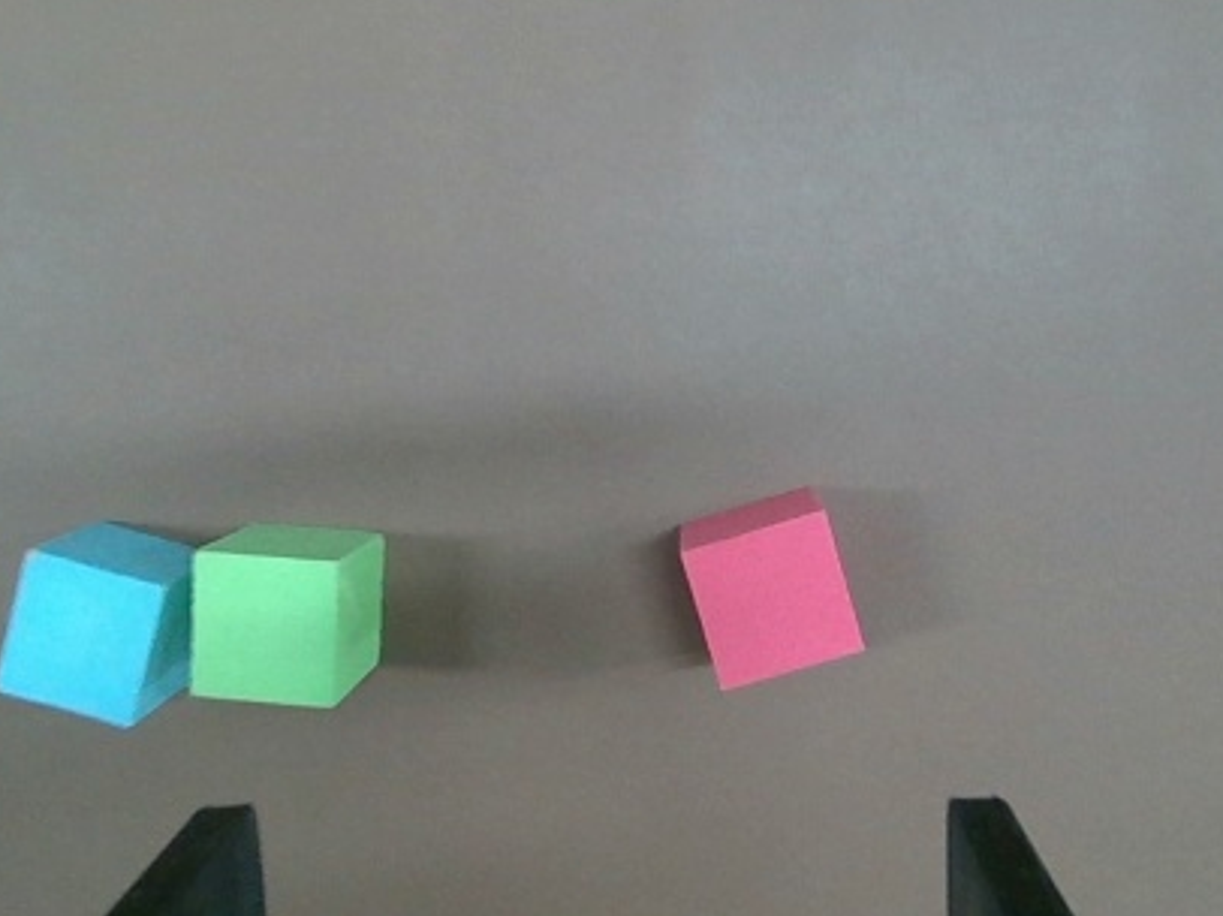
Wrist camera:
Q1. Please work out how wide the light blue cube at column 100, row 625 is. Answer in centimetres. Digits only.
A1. 6.9

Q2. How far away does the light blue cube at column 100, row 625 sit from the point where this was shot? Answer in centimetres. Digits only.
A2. 46.8

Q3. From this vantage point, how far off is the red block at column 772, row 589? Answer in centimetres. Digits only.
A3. 46.3

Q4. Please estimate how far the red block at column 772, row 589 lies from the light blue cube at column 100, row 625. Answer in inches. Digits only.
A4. 10.7

